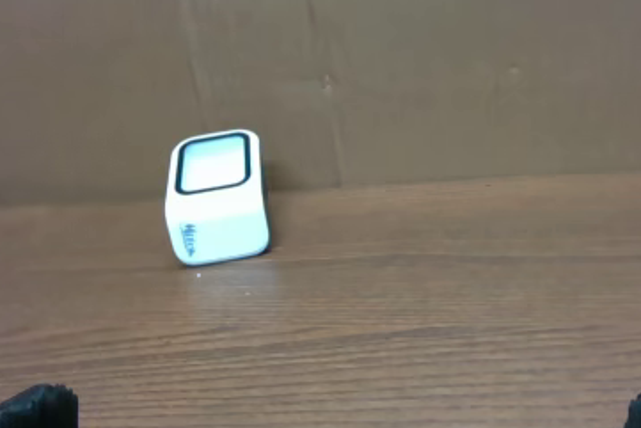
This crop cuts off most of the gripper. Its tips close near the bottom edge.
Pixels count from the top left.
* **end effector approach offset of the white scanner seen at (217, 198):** 391 mm
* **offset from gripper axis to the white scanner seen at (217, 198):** 121 mm to the left, then 131 mm down
